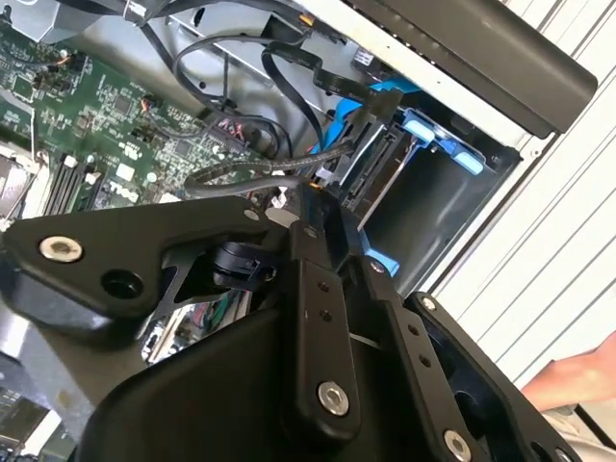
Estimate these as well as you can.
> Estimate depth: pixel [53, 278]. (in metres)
0.063 m
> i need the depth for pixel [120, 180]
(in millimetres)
346 mm
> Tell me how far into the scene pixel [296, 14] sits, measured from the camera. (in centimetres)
21.6 cm
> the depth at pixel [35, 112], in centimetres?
32.4 cm
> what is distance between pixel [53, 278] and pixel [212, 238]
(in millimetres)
40 mm
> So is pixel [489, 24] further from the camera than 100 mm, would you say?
Yes
